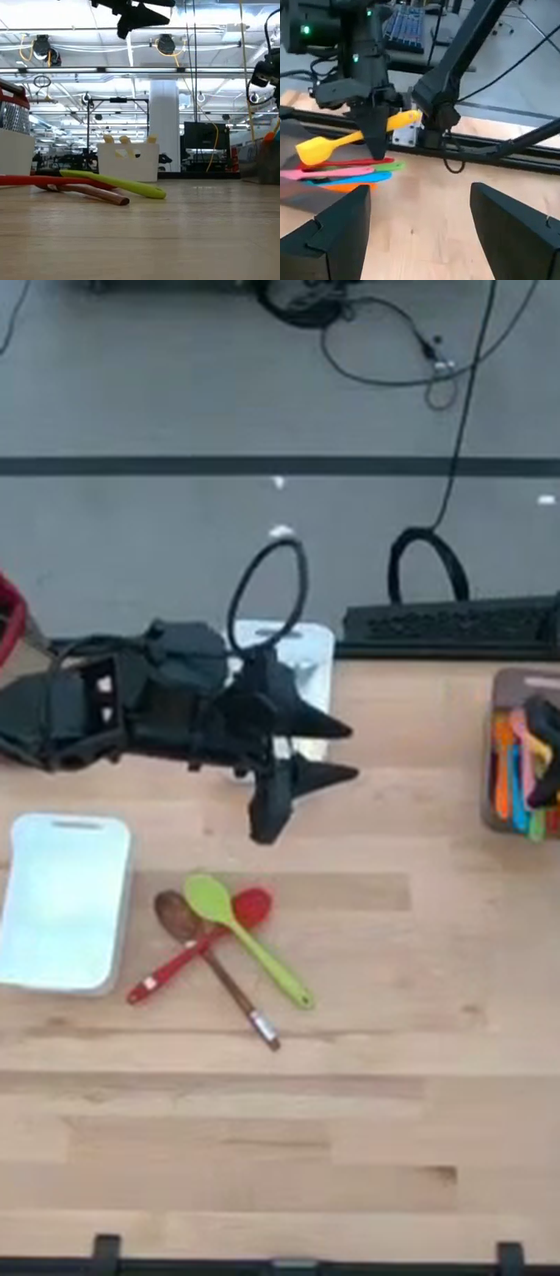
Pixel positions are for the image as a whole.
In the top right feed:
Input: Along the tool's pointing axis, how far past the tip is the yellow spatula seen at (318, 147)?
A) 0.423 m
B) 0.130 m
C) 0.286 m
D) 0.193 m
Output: C
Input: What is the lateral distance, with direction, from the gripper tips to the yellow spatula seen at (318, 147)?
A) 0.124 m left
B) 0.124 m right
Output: A
